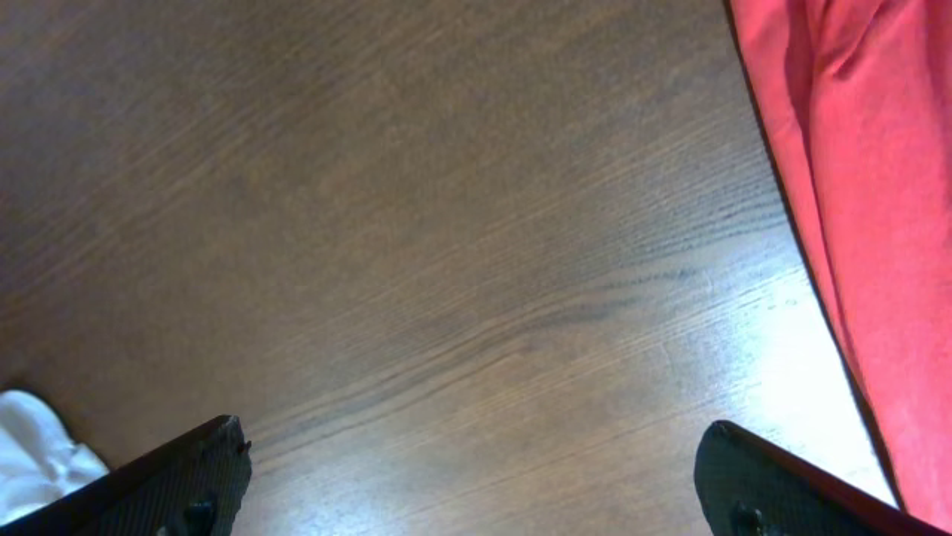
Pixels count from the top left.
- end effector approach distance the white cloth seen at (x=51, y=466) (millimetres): 180
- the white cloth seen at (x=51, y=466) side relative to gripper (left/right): left
